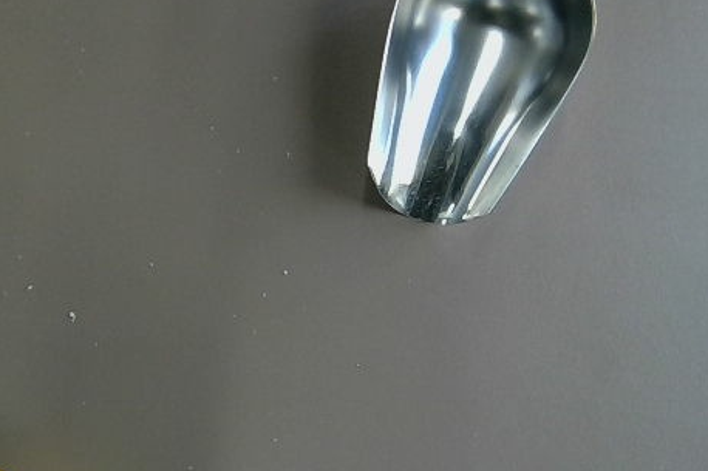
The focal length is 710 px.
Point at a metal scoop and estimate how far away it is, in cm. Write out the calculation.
Position in the image: (493, 17)
Opposite edges: (390, 31), (574, 77)
Span in pixels = √((574 - 390)² + (77 - 31)²) = 190 px
Actual span ≈ 9.4 cm
Distance = focal length · actual span / span in pixels = 710 · 9.4 / 190 = 35.1 cm
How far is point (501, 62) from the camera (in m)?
0.373
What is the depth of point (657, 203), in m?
0.381
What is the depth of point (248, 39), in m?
0.388
